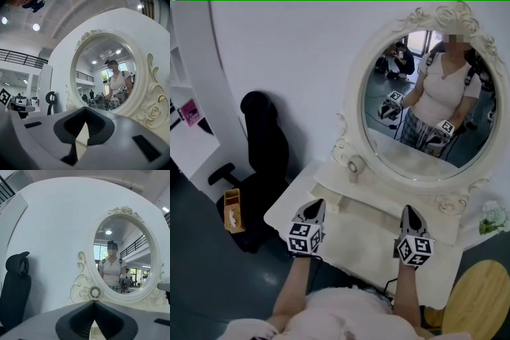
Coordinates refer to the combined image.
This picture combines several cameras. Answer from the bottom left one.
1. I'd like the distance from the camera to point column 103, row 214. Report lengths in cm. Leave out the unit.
46
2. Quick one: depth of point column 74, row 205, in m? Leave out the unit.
0.59
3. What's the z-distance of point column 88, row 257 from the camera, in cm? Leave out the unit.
38
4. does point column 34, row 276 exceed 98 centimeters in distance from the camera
nope
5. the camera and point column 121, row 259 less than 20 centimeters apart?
nope
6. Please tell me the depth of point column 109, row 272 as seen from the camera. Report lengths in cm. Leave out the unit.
38
